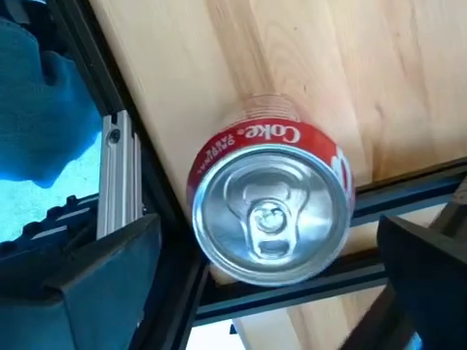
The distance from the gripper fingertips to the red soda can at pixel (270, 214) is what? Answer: 1.6cm
